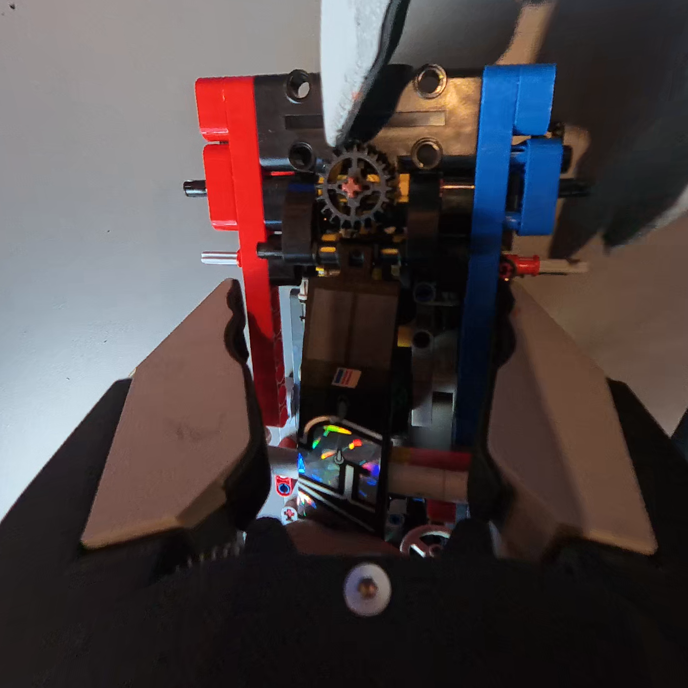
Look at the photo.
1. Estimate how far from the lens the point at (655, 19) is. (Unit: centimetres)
Its depth is about 10.8 cm.
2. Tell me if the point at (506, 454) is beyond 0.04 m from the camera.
Yes.
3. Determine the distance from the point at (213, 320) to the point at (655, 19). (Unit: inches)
Straight line: 6.3 in.
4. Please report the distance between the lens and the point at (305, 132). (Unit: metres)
0.098 m.
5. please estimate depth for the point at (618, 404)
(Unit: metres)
I'd say 0.079 m.
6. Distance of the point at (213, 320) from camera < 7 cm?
No.
